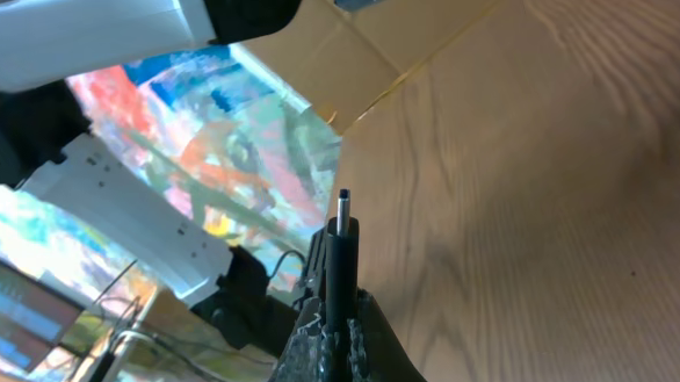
Q: I want to know how far the point at [81, 359] is from the camera. Measure in inches.
A: 76.3
Q: What's the distance from my viewpoint to the point at [510, 374]? Measure in inches.
A: 11.1
Q: Which is the far one, the point at [189, 93] or the point at [658, 292]?
A: point at [189, 93]
Q: Estimate, in the real 3D scene, the distance from the point at [658, 292] to the point at [81, 359]. Measure in inches.
A: 96.4
Q: Could you check which is nearer to the camera, the point at [534, 355] or the point at [525, 40]?
A: point at [534, 355]
